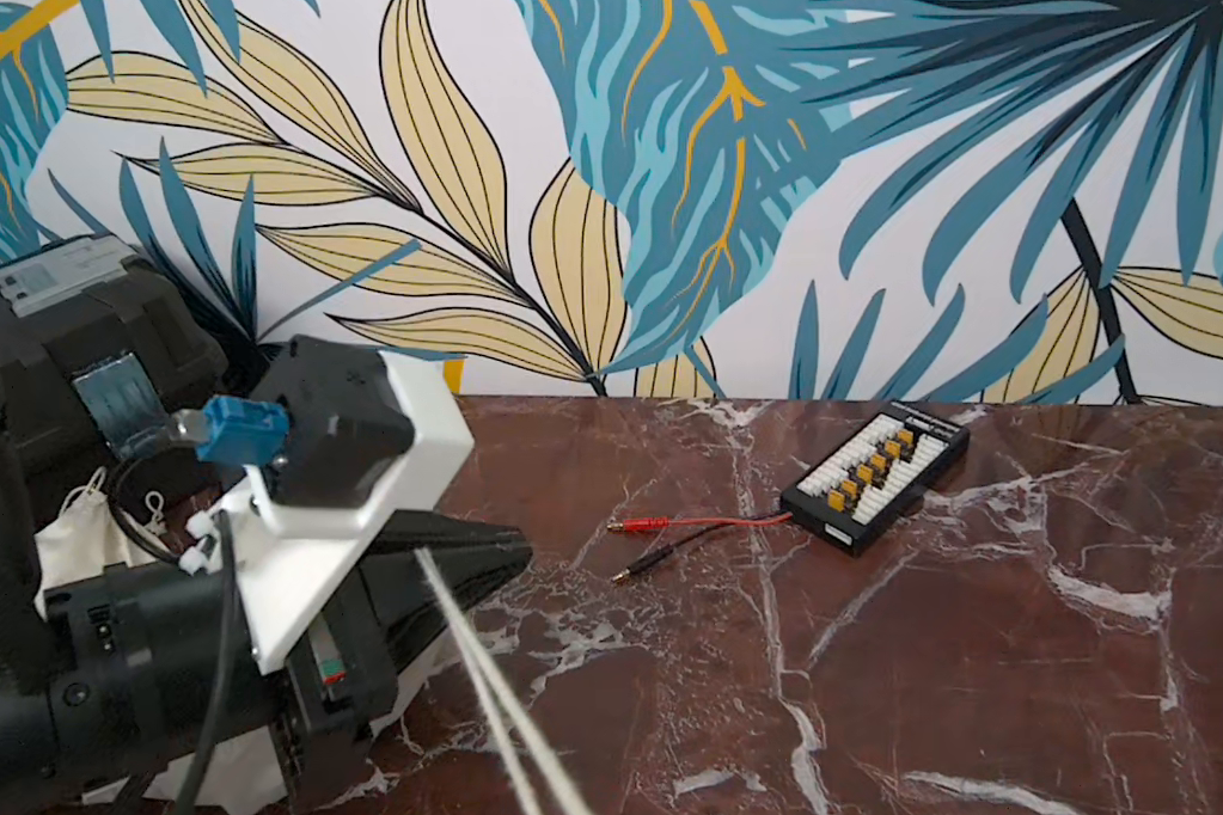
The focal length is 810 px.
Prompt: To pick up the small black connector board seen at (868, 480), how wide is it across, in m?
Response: 0.072 metres

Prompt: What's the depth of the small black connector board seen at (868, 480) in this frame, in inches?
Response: 23.1 inches

